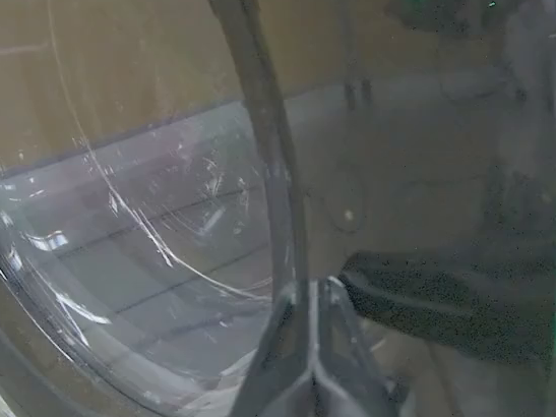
Seen from the camera, pixel <62, 90> lies at a depth of 31.7 centimetres.
The range from the camera to pixel <25, 43> is 30.7 centimetres.
Between pixel <17, 19> and pixel <41, 216>, the nearer to the camera turns out to be pixel <17, 19>.
Relative to the camera, pixel <62, 70> sits at a depth of 31.0 centimetres.
The Euclidean distance from pixel <41, 216> to pixel <62, 70> measures 10.3 centimetres.
Pixel <1, 113> appears at a camera distance of 33.3 centimetres.
In camera coordinates, pixel <13, 108> has a depth of 33.1 centimetres.
